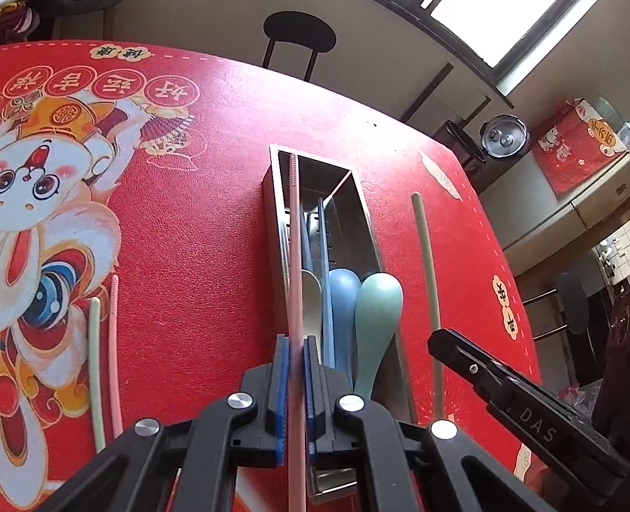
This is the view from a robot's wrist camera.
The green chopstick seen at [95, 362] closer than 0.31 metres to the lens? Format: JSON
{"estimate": true}
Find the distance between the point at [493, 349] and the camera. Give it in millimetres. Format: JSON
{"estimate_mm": 357}
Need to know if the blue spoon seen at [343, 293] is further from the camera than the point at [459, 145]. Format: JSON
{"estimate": false}
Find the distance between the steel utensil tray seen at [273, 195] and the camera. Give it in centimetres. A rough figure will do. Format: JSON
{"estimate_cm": 25}
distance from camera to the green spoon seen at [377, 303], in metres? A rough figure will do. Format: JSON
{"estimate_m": 0.23}
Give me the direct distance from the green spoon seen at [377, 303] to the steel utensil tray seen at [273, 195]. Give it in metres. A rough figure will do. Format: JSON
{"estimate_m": 0.12}
